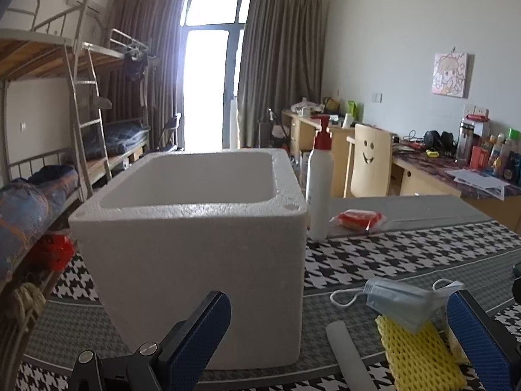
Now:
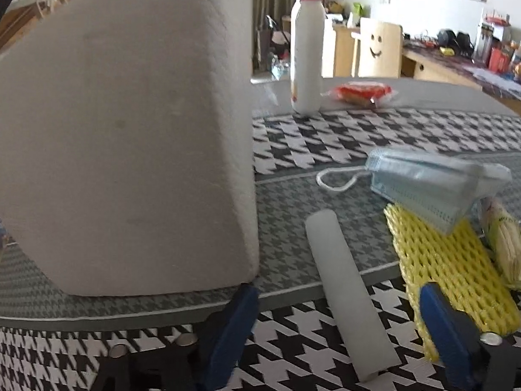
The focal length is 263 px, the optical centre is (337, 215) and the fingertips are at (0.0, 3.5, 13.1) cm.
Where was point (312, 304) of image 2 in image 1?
[333, 376]
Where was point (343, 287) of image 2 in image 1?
[351, 365]
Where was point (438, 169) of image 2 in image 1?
[408, 295]
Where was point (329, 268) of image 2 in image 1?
[342, 355]
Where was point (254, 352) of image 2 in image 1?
out of view
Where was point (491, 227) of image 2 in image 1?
[446, 326]
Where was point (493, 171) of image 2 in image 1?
[445, 291]
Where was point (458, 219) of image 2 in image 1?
[423, 323]
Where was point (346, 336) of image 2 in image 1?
out of view
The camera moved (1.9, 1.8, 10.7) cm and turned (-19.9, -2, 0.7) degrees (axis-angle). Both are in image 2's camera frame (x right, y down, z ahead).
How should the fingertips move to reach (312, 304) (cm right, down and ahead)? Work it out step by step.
In image 1: (333, 376)
Lens distortion: too large to triangulate
Depth by eye ≈ 14.0 cm
Right of the camera ≈ -1.4 cm
Down from the camera ≈ 4.9 cm
From the fingertips = (right, down, depth) - fingertips = (-1.4, 4.9, 14.0) - (0.0, 3.5, 13.1) = (-1.4, 1.4, 0.9) cm
Between the fingers? maybe
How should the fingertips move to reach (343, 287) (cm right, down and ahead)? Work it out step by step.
In image 1: (351, 365)
Lens distortion: too large to triangulate
Depth by eye ≈ 13.9 cm
Right of the camera = (x - centre x) × depth / focal length = (343 - 337) × 13.9 / 263 = 0.3 cm
Down from the camera = (y - centre y) × depth / focal length = (287 - 215) × 13.9 / 263 = 3.8 cm
From the fingertips = (right, down, depth) - fingertips = (0.3, 3.8, 13.9) - (0.0, 3.5, 13.1) = (0.3, 0.3, 0.8) cm
Between the fingers? maybe
